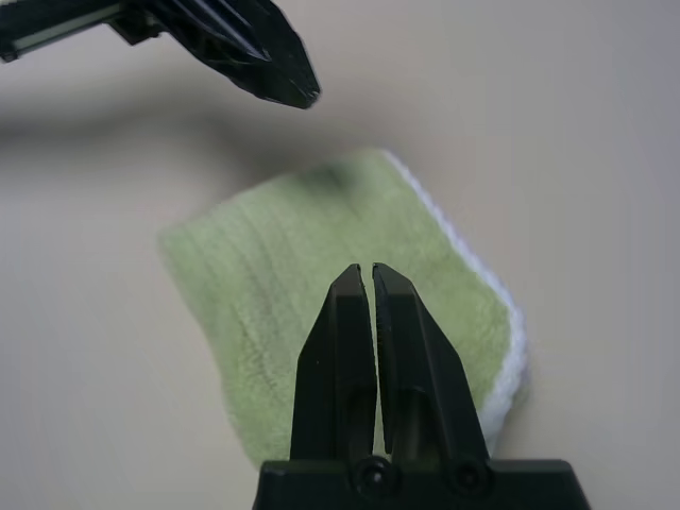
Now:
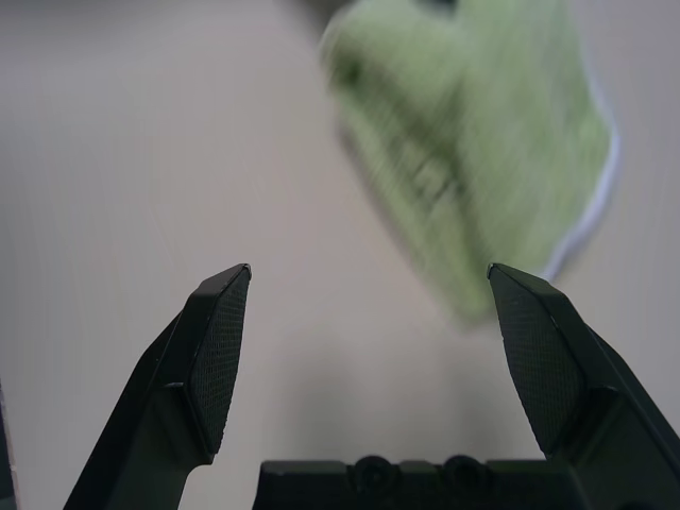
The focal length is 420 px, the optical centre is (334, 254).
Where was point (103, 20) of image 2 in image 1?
[26, 178]
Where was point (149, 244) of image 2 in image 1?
[78, 418]
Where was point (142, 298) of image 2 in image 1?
[70, 489]
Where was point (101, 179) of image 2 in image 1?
[20, 348]
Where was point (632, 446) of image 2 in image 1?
on the gripper
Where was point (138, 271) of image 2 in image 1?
[65, 454]
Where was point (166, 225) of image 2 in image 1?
[97, 390]
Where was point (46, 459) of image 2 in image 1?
out of view
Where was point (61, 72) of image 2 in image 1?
out of view
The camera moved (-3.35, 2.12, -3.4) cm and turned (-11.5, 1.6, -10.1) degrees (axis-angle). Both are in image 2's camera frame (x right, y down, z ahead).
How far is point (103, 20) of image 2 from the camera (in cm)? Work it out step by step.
In image 1: (26, 178)
Lens distortion: small
Without the rotation = (26, 178) rotated by (11.5, -1.6, 10.1) degrees = (11, 23)
Shift in x = 11 - 103 = -92 px
Pixels from centre = 11 - 334 = -323 px
Depth = (focal length · move right - pixels from centre · move ahead) / shift = (420 · (-3.35) - (-323) · (-3.4)) / (-92) = (-1407 - 1098.2) / (-92) = -2505.2 / (-92) = 27.2 cm
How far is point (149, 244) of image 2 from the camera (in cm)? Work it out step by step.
In image 1: (78, 418)
Lens distortion: small
Without the rotation = (78, 418) rotated by (11.5, -1.6, 10.1) degrees = (57, 283)
Shift in x = 57 - 149 = -92 px
Pixels from centre = 57 - 334 = -277 px
Depth = (focal length · move right - pixels from centre · move ahead) / shift = (420 · (-3.35) - (-277) · (-3.4)) / (-92) = (-1407 - 941.8) / (-92) = -2348.8 / (-92) = 25.5 cm
